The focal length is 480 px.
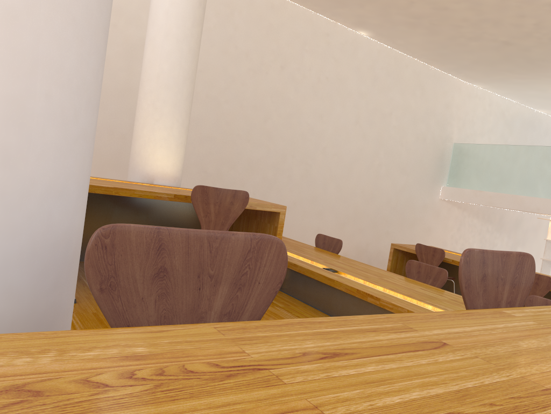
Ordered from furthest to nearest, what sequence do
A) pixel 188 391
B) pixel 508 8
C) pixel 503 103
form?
pixel 503 103
pixel 508 8
pixel 188 391

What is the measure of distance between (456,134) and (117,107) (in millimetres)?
5810

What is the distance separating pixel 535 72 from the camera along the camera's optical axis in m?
7.12

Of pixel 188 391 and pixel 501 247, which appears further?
pixel 501 247

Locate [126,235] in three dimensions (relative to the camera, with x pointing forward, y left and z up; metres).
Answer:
(0.79, 0.24, -0.05)

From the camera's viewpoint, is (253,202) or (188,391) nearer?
(188,391)

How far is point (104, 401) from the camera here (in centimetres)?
39

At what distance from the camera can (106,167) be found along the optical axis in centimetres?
515

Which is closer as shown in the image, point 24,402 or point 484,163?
point 24,402

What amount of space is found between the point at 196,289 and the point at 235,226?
120 inches

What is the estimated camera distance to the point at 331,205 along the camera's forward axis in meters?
6.98

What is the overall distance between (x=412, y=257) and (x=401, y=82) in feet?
9.78

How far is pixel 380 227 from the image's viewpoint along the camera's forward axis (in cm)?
761

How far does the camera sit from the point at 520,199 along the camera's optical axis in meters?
7.15

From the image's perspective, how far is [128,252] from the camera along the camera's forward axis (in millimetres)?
788

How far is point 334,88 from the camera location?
22.0 feet

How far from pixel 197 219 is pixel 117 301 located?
3.10 m

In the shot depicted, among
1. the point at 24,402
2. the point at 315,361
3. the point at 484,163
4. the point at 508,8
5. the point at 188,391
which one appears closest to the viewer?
the point at 24,402

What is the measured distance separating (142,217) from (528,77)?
6596 millimetres

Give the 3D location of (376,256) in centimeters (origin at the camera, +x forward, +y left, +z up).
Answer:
(766, -163, -80)

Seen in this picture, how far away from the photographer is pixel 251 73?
5.96m

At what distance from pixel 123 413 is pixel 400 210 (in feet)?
25.4

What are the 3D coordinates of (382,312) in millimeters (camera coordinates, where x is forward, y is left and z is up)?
(2641, -594, -585)
